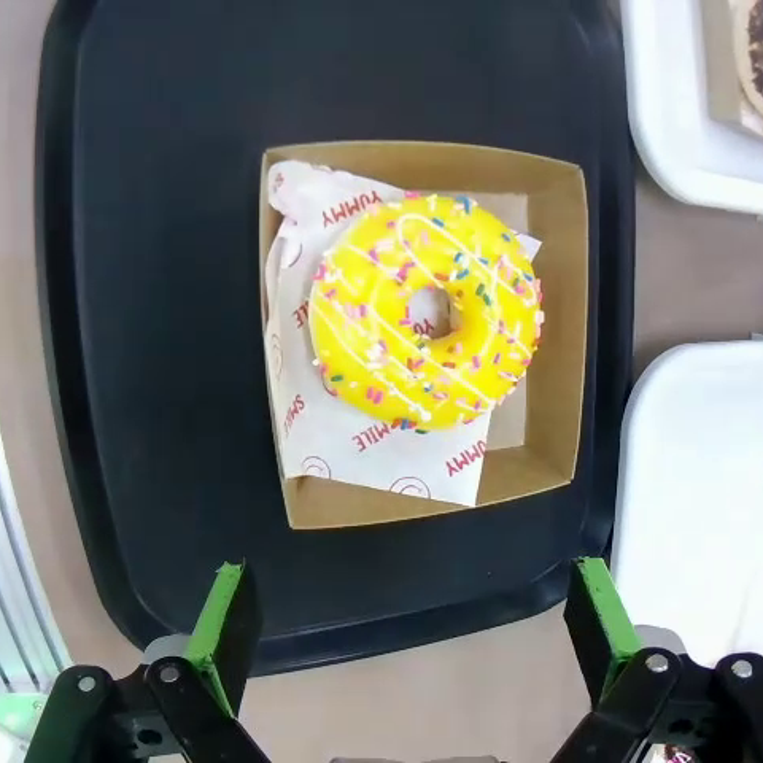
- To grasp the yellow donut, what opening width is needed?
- 9.1 centimetres
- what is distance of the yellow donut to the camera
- 21.1 centimetres
